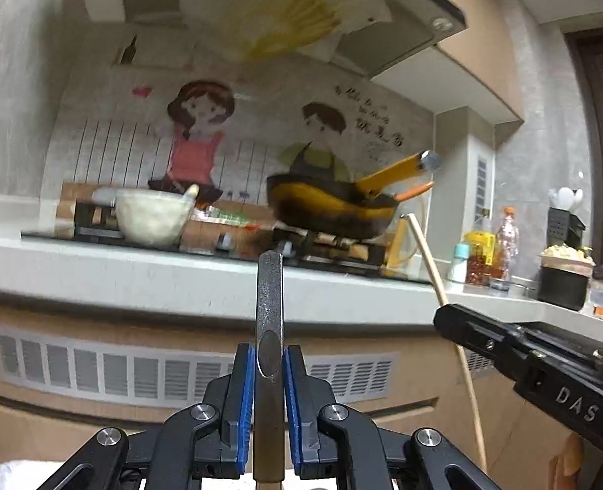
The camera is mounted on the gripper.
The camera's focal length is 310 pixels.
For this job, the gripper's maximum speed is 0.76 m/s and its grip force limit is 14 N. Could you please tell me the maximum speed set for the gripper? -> The gripper's maximum speed is set to 0.76 m/s.
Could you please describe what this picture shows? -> A gripper holds an upright object in front of a kitchen counter with a stove, a white pot, a dark pan and some bottles, with cartoon figures decorating the wall behind.
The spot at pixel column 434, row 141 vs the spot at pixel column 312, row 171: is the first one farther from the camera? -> yes
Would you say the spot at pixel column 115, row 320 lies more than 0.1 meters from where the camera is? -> yes
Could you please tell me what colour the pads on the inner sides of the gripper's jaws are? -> The pads on the inner sides of the jaws are blue.
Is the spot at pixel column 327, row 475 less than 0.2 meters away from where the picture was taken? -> yes
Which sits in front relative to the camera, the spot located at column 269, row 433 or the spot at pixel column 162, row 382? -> the spot located at column 269, row 433
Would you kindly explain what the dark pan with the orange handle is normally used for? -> It is normally used for cooking food, such as frying or stir-frying.
